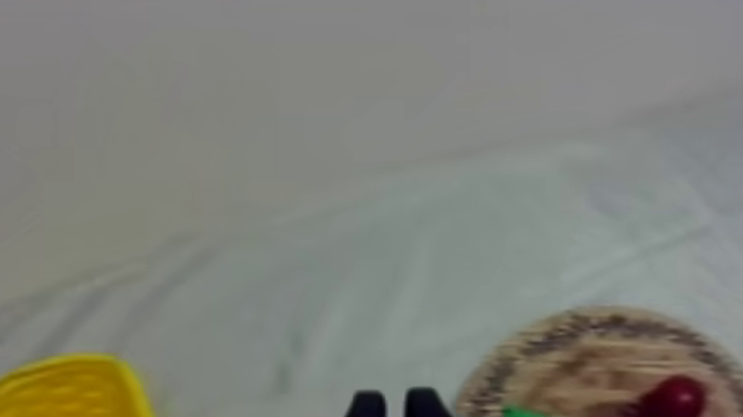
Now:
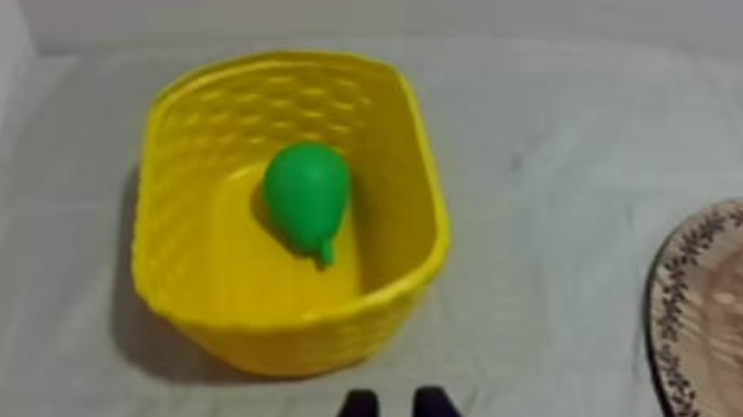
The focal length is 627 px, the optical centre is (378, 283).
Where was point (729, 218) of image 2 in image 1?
[519, 355]
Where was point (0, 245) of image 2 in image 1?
out of view
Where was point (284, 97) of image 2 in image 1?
[39, 402]
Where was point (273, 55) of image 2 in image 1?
[10, 376]
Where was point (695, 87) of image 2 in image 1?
[462, 199]
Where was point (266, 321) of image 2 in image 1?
out of view
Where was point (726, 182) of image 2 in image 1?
[511, 307]
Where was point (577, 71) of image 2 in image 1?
[330, 234]
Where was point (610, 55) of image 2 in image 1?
[363, 197]
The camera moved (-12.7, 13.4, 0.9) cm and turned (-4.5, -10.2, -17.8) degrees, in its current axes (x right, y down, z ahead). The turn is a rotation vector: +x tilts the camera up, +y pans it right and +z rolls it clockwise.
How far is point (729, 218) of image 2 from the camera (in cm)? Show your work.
In image 1: (519, 355)
Lens distortion: too large to triangulate
Depth ~ 51.7 cm
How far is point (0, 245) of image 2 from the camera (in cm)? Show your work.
In image 1: out of view, so can't triangulate
Depth ~ 48.8 cm
